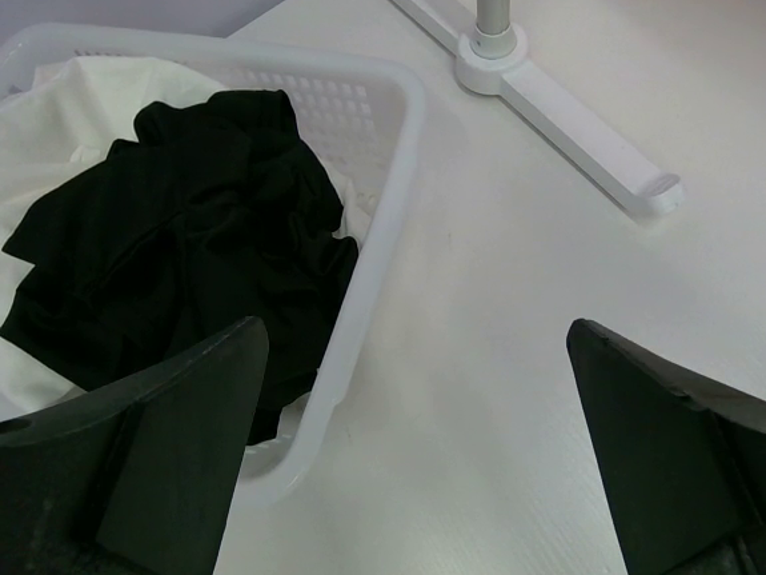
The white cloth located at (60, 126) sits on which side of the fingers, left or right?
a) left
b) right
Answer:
a) left
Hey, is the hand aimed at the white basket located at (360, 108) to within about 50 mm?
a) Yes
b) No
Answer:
b) No
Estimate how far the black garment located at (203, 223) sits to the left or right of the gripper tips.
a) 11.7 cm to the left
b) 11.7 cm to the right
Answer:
a) 11.7 cm to the left
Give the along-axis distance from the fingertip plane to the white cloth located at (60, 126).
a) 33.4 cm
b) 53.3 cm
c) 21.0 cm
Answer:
c) 21.0 cm
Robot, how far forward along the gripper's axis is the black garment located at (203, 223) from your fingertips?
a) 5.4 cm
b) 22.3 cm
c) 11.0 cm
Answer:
c) 11.0 cm
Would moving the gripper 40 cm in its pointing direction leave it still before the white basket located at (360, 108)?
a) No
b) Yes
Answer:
a) No
